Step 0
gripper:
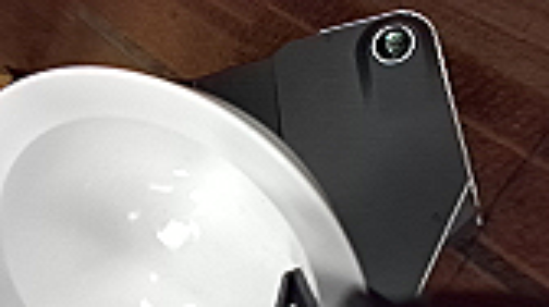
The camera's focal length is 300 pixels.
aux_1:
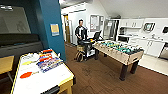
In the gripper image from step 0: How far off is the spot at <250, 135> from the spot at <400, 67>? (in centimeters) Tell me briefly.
Around 33.8 centimetres, point to point.
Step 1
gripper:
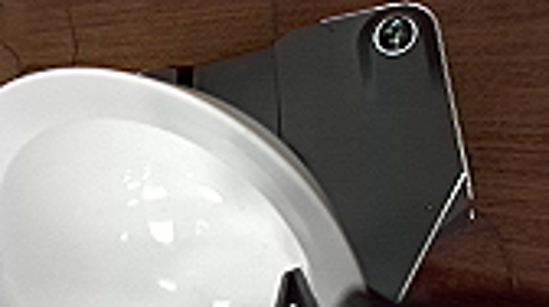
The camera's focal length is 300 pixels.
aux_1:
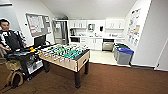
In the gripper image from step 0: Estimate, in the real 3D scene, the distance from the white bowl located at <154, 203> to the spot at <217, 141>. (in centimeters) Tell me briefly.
It comes to 5.3 centimetres.
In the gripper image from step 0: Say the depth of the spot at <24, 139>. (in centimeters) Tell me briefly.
13.4 centimetres.
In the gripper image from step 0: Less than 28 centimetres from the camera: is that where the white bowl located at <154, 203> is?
Yes
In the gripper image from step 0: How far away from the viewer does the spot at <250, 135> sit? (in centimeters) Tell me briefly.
Approximately 11.5 centimetres.
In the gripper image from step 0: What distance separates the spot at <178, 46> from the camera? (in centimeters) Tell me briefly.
The depth is 83.9 centimetres.
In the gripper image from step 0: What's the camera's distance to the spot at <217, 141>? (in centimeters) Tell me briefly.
12.6 centimetres from the camera.
